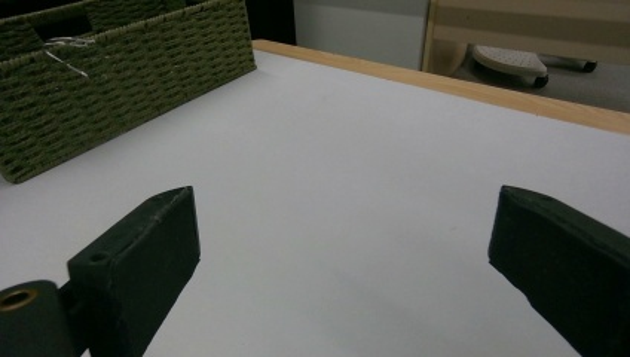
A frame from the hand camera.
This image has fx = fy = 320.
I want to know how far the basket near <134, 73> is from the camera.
41.4 centimeters

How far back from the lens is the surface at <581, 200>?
27.4 centimeters

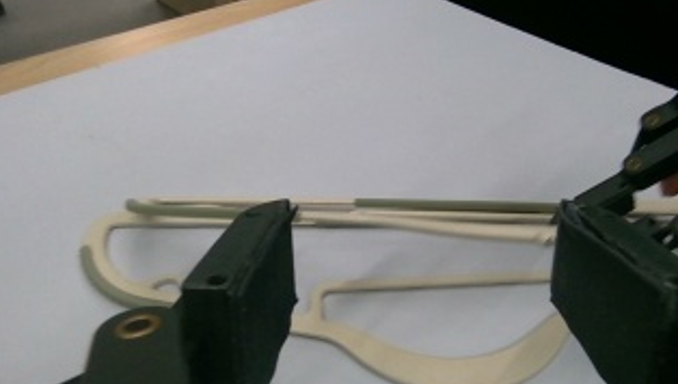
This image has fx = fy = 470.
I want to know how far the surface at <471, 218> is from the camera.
30.4 centimeters

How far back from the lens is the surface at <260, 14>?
57.8 centimeters

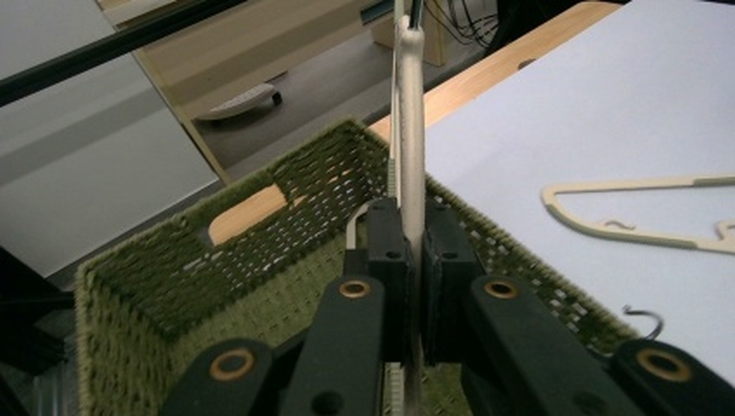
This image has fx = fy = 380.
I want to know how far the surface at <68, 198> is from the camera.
119.8 centimeters

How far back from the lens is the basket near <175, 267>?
33.1 centimeters

